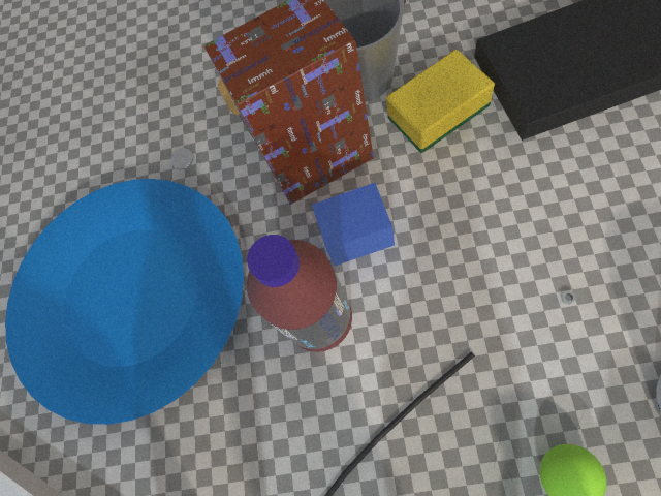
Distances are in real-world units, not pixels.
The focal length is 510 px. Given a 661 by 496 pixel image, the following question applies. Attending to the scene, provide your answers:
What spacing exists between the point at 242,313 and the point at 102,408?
142 mm

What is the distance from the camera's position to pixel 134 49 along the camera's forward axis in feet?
1.986

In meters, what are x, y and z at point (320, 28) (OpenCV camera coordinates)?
(-0.007, -0.157, 0.363)

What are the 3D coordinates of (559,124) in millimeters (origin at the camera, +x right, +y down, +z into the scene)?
(214, -116, 476)

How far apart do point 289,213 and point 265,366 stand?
147 millimetres

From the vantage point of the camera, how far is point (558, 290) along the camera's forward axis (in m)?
0.427

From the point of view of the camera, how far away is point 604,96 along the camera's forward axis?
45.6cm

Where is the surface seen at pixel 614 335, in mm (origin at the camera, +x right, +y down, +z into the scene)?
(228, 70, 408)

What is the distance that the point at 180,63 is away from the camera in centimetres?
58.6

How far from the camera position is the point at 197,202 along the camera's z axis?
495 millimetres

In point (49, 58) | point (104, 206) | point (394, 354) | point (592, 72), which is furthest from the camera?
point (49, 58)

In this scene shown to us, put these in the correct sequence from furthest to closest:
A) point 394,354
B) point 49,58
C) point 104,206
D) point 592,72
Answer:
point 49,58, point 104,206, point 592,72, point 394,354

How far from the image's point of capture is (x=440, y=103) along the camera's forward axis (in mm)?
470

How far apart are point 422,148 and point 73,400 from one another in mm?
390

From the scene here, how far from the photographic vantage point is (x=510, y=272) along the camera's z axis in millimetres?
439

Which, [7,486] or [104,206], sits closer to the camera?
[7,486]

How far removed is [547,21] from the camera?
1.619 ft

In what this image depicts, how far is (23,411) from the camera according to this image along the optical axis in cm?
46.4

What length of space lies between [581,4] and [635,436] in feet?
1.295

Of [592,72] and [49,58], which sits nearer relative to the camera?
[592,72]

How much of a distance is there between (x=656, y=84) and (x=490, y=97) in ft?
0.483

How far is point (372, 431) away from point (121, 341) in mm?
243
